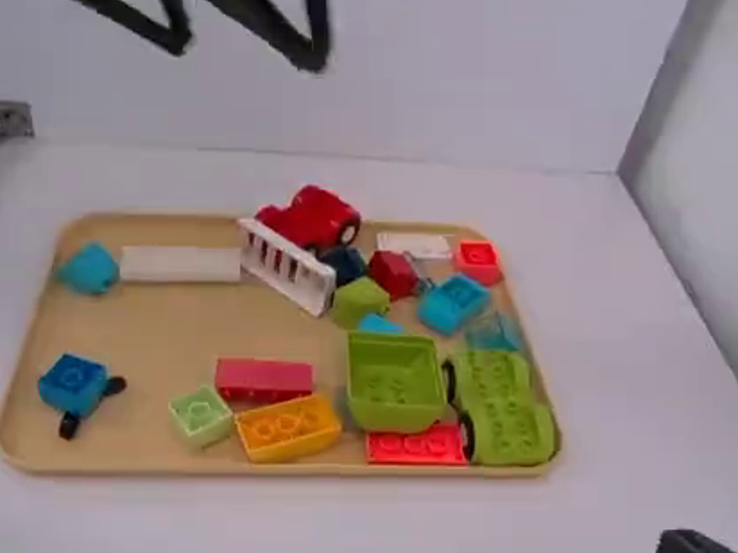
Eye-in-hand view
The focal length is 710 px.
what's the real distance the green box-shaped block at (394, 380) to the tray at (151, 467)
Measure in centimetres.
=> 17.3 centimetres
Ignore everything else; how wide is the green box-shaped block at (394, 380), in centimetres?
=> 6.3 centimetres
